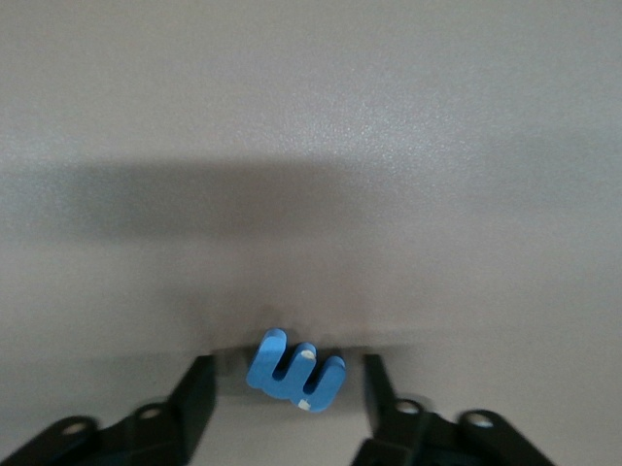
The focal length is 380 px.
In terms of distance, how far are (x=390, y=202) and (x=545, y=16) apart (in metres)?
0.09

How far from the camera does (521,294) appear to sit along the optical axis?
0.15 metres

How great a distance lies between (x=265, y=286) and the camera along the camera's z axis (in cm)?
15.1

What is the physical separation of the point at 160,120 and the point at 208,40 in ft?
0.11

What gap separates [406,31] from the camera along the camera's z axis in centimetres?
13.6

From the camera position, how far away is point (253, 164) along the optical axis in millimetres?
142

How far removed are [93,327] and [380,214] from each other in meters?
0.12

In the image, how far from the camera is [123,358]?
0.503 ft

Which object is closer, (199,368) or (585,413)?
(199,368)

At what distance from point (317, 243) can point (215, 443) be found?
0.10 metres

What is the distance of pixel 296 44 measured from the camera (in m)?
0.14

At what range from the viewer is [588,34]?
0.14 m

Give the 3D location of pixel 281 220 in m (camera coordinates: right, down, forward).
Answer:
(-0.012, -0.005, 0.146)

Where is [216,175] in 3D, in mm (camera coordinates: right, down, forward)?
(-37, -23, 142)

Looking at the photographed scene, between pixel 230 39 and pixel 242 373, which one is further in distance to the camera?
pixel 242 373

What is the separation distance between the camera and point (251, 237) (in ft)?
0.48
